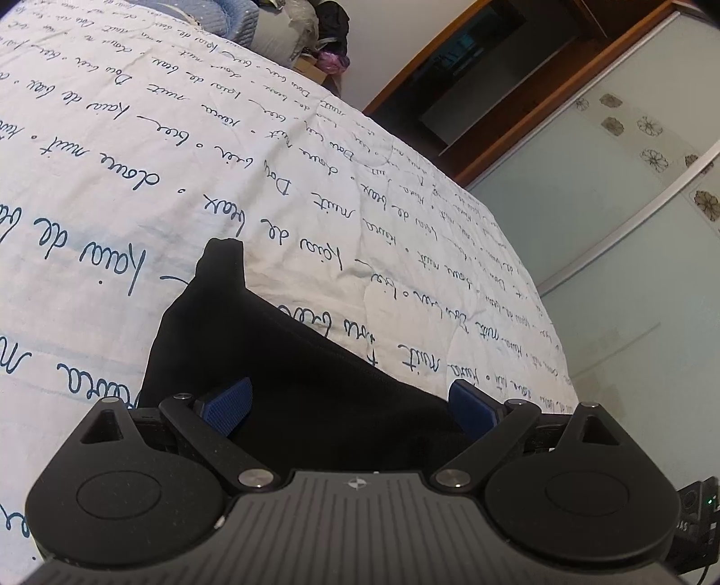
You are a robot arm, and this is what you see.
Question: I'd like to know which is nearer the camera: point (261,165) or the white bedspread at (134,171).
Answer: white bedspread at (134,171)

Question: Which is nearer to us in this shot, point (564,166) or point (256,188)?
Answer: point (256,188)

Question: Determine whether point (572,113) is positioned farther from the camera than point (577,377). (Y/N)
Answer: Y

Question: What's the range from the camera to point (75,362) (metres)? Digits only.
Answer: 0.102

Question: What's the z-distance of point (272,260) from the camera (metres)? Digits only.
Answer: 0.200

